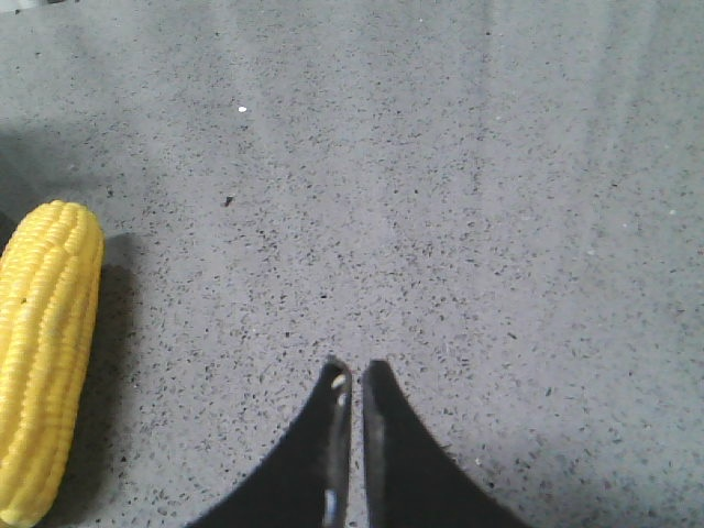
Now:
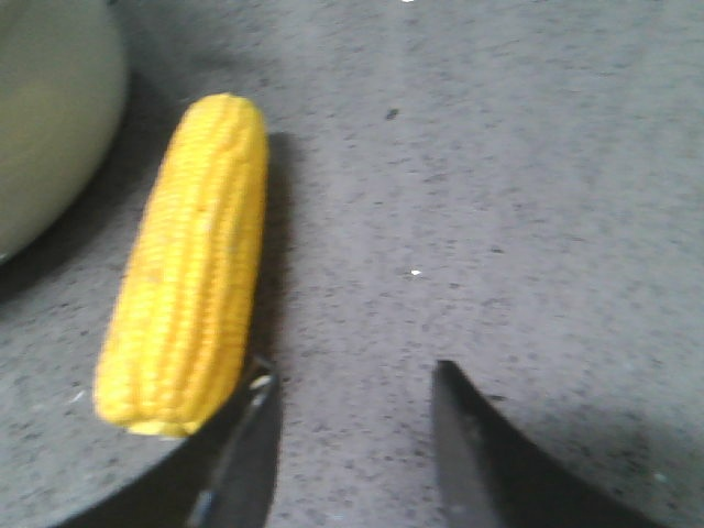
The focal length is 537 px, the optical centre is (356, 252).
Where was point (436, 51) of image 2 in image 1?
[264, 146]
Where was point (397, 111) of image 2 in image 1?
[232, 198]
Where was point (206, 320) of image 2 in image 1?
[23, 403]
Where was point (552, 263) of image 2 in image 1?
[371, 299]
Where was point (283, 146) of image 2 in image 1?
[125, 245]
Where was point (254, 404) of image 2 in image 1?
on the gripper
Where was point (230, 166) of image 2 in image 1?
[56, 260]
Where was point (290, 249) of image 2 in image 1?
[130, 334]
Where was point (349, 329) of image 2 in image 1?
[188, 395]
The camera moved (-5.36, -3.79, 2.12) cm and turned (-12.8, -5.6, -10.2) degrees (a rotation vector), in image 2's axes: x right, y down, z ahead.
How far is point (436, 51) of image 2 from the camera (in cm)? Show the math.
Match in image 1: (264, 146)
Lens distortion: small
With the camera's turn undone = (264, 146) rotated by (12.8, 5.6, 10.2) degrees = (345, 4)
Disparity in x = 345 - 436 = -91 px
Pixels from centre = 345 - 356 = -11 px
Depth = (focal length * move right - pixels from centre * move ahead) / disparity = (537 * (-5.36) - (-11) * 2.12) / (-91) = (-2878.32 - (-23.32)) / (-91) = -2855 / (-91) = 31.4 cm
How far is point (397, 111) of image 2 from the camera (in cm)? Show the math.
Match in image 1: (232, 198)
Lens distortion: small
With the camera's turn undone = (232, 198) rotated by (12.8, 5.6, 10.2) degrees = (304, 57)
Disparity in x = 304 - 397 = -93 px
Pixels from centre = 304 - 356 = -52 px
Depth = (focal length * move right - pixels from centre * move ahead) / disparity = (537 * (-5.36) - (-52) * 2.12) / (-93) = (-2878.32 - (-110.24)) / (-93) = -2768.08 / (-93) = 29.8 cm
